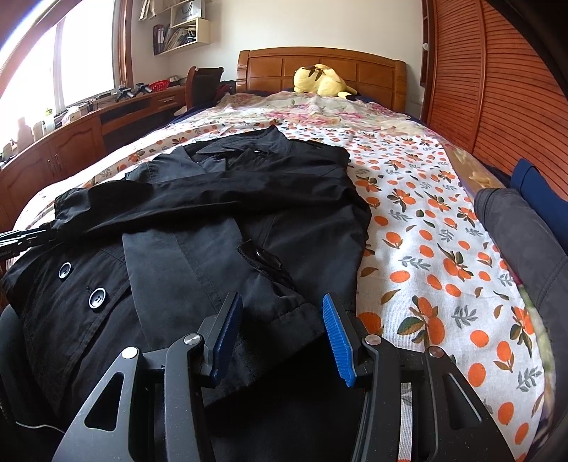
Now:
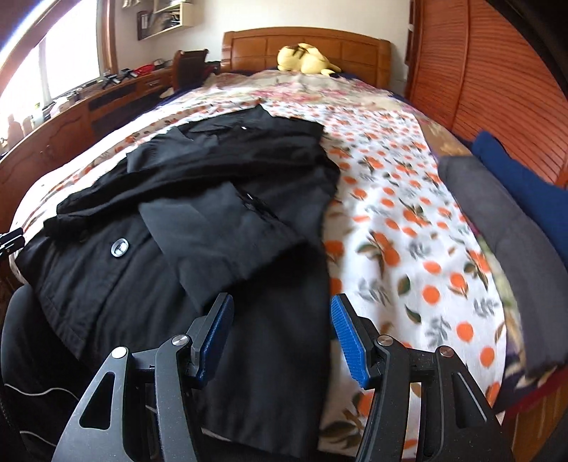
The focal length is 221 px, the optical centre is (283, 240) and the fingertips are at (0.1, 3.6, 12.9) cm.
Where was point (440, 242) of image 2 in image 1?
[485, 302]
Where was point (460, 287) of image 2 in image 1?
[507, 359]
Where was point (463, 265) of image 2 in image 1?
[509, 329]
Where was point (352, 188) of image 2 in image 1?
[384, 232]
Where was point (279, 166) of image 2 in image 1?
[297, 201]
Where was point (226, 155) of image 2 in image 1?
[233, 182]
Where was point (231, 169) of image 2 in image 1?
[236, 198]
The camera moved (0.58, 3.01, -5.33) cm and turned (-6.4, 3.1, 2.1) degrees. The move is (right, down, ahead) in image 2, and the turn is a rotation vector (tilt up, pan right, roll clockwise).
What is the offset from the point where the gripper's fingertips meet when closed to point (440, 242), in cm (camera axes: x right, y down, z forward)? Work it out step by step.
Same point in image 1: (485, 302)
Lens distortion: too large to triangulate
Estimated depth ≈ 22.3 cm
Right of the camera ≈ 19.4 cm
Down from the camera ≈ 0.3 cm
From the fingertips = (right, down, depth) - fingertips = (19.4, 0.3, 22.3) - (0.1, 3.6, 12.9) = (19.3, -3.3, 9.4) cm
Is that point where the fingertips would close? no
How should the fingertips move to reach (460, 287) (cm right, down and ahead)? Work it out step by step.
Same point in image 1: (507, 359)
Lens distortion: too large to triangulate
Estimated depth ≈ 16.7 cm
Right of the camera ≈ 18.1 cm
Down from the camera ≈ 4.8 cm
From the fingertips = (right, down, depth) - fingertips = (18.1, 4.8, 16.7) - (0.1, 3.6, 12.9) = (18.0, 1.2, 3.8) cm
Is that point where the fingertips would close? no
